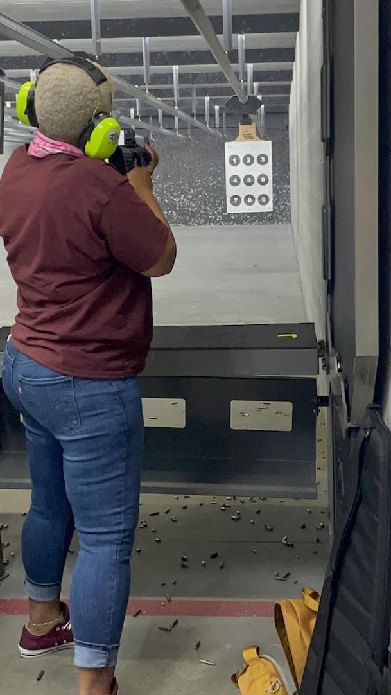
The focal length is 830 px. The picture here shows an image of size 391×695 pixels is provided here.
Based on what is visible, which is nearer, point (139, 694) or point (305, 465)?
point (139, 694)

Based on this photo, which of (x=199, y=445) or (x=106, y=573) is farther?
(x=199, y=445)

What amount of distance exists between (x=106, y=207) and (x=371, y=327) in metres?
0.54

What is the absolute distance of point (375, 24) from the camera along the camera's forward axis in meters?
1.33

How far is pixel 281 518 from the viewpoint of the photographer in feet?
9.60

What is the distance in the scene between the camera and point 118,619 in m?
1.76

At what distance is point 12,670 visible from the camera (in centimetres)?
209

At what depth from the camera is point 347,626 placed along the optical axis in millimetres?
1458

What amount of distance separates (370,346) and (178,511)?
1.73 meters

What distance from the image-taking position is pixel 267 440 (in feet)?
7.83

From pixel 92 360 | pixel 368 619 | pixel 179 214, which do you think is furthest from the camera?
pixel 179 214

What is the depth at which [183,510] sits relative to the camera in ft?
9.96

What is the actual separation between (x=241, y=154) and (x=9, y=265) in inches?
449

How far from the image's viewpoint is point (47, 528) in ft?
6.54

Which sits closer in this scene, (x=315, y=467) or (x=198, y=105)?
(x=315, y=467)

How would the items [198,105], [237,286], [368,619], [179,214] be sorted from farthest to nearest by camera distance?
[179,214], [198,105], [237,286], [368,619]

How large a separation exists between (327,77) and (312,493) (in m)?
1.10

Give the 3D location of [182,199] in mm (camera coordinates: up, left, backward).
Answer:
(2946, 268, -16351)

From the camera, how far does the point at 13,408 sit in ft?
8.24

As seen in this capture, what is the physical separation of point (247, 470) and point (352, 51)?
127 cm

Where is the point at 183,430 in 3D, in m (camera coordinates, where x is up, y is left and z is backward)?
(-0.24, 0.03, -2.46)

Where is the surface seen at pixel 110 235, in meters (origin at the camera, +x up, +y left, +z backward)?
(0.21, 0.16, -1.56)

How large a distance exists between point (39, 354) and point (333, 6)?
1.07m
